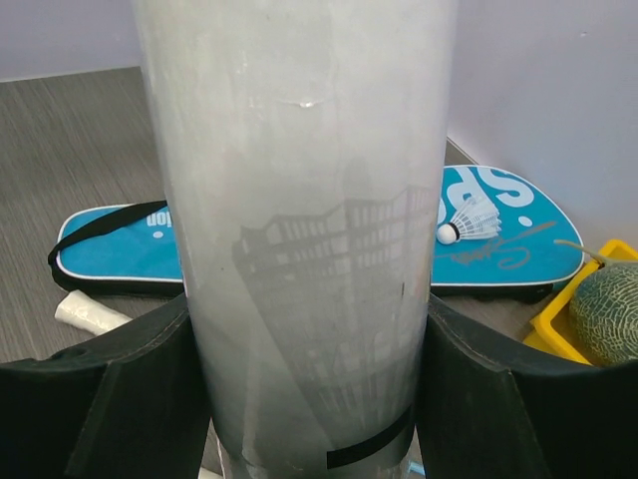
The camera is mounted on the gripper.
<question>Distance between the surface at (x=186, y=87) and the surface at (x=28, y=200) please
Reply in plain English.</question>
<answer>My estimate is 48.4 centimetres.</answer>
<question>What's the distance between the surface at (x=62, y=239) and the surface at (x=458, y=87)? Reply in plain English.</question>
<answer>It's about 65.1 centimetres.</answer>
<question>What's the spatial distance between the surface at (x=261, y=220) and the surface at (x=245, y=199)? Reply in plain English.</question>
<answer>It's about 0.4 centimetres.</answer>
